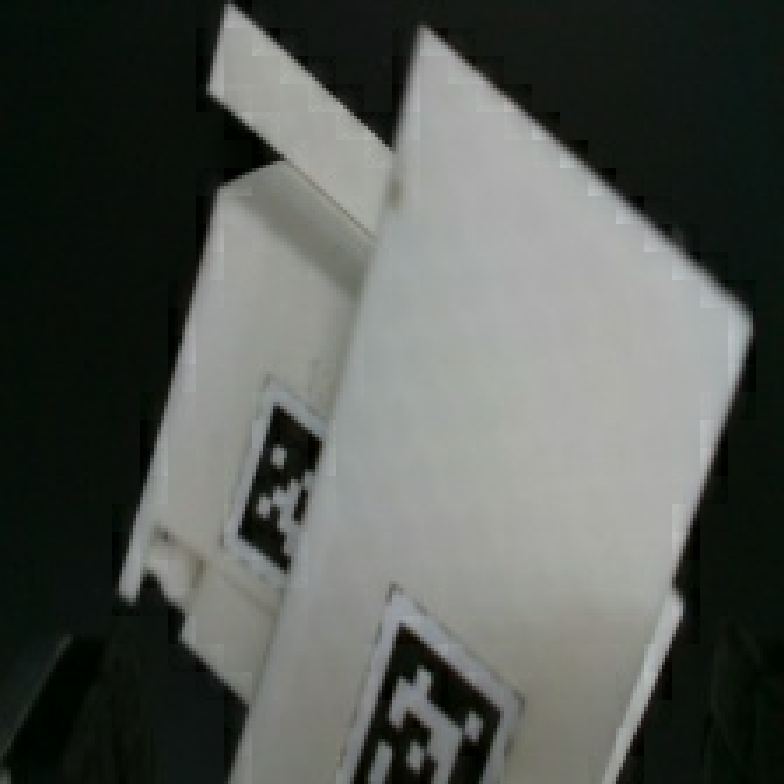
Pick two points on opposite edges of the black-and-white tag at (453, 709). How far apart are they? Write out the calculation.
Real span ≈ 2.7 cm
Edges: (364, 684), (516, 727)
Span in the image = sqrt((516 - 364)^2 + (727 - 684)^2) = 158 px
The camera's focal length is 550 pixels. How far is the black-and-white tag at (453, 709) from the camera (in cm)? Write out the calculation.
Distance from the camera = focal length * real span / span in the image = 550 * 2.7 / 158 = 9.4 cm
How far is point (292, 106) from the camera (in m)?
0.22
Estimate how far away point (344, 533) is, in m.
0.09
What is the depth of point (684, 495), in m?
0.09
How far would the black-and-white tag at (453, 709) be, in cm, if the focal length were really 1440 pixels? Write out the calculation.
Distance from the camera = focal length * real span / span in the image = 1440 * 2.7 / 158 = 24.6 cm
